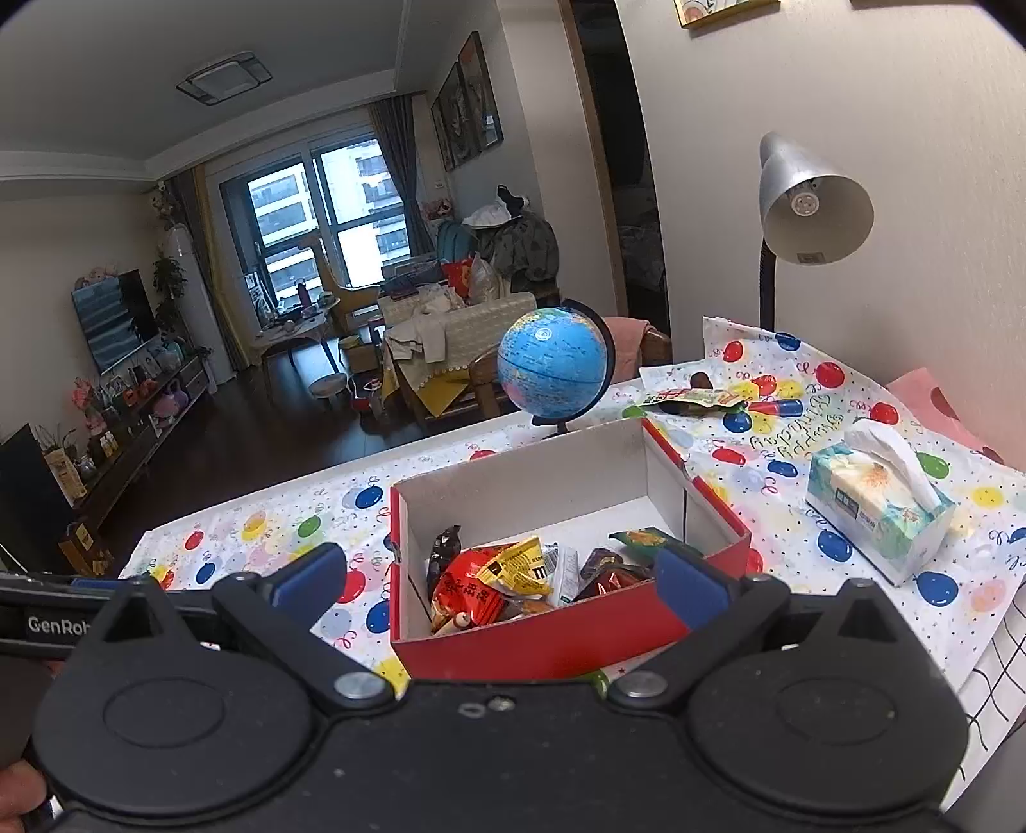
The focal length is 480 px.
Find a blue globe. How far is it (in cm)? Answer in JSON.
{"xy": [553, 357], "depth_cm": 54.6}
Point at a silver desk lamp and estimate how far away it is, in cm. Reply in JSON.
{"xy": [817, 215], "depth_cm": 42.1}
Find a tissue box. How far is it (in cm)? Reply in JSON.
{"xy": [853, 487], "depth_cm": 38.1}
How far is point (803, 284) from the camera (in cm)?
77.0
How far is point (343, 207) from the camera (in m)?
4.436
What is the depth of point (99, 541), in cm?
183.2
